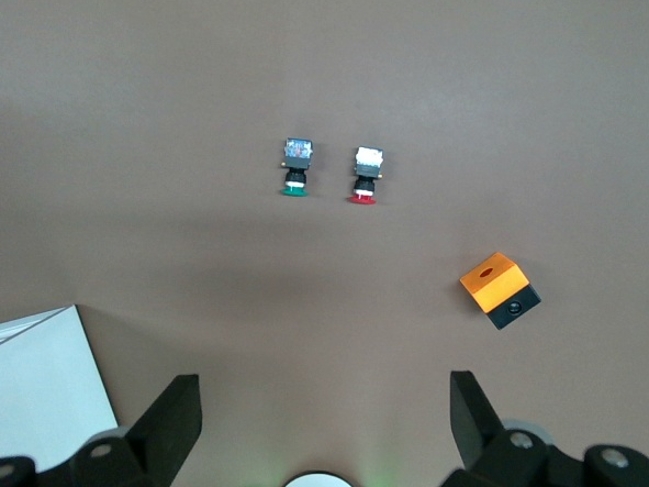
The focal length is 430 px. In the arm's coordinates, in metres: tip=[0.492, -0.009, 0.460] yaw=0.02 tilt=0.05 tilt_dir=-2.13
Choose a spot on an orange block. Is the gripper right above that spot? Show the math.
Orange block: at (496, 278)
Going straight down, the gripper lands at: (351, 216)
Error right in the picture ≈ 0.195 m
Error up in the picture ≈ -0.077 m
Picture right, in the arm's axes = (cos(yaw), sin(yaw)) = (cos(0.02), sin(0.02)) = (1.000, 0.020)
Picture up, in the arm's axes = (-sin(yaw), cos(yaw)) = (-0.020, 1.000)
Move = error right × picture right + error up × picture up = 0.195 × (1.000, 0.020) + (-0.077) × (-0.020, 1.000) = (0.197, -0.073) m
Goal = tip + move = (0.492, -0.009) + (0.197, -0.073) = (0.689, -0.082) m
Distance to move = √(0.197² + (-0.073)²) = 0.210 m
Lined up (within 0.02 m)? 0.210 ≥ 0.02, so no
